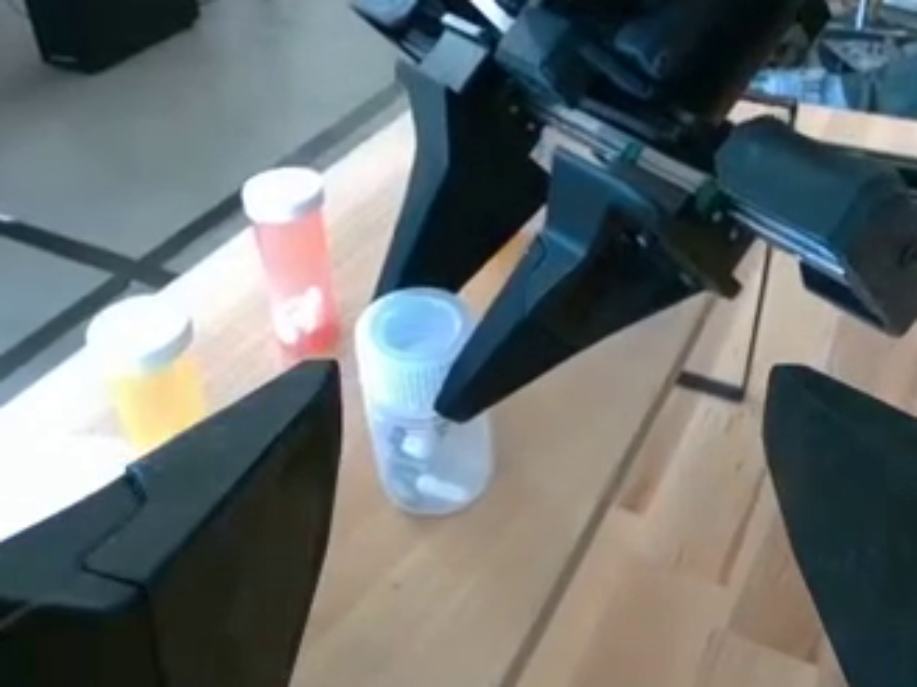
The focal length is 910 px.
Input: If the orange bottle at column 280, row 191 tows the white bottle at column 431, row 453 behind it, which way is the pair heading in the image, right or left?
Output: left
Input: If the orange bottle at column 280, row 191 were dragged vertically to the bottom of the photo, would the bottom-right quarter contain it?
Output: no
